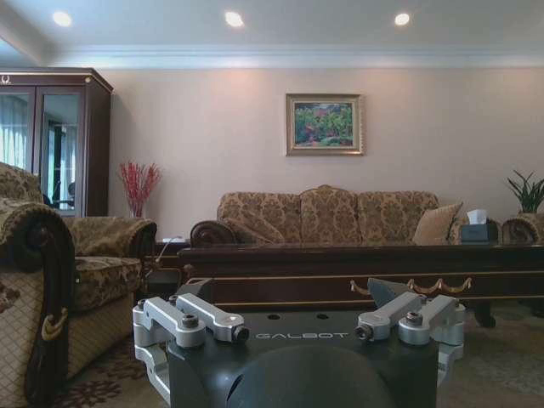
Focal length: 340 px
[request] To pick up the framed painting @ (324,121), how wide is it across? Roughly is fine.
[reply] 77 cm
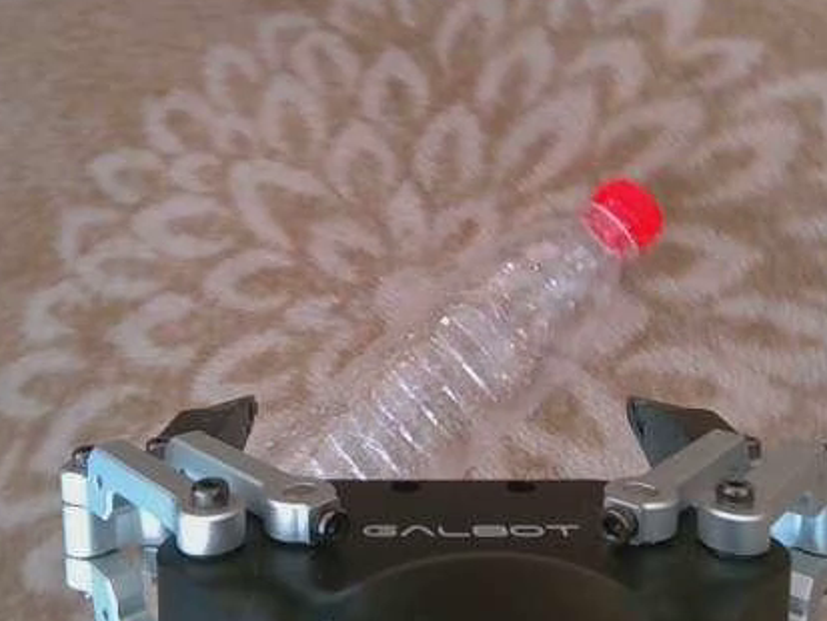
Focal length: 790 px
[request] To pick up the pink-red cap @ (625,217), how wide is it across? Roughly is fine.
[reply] 3 cm
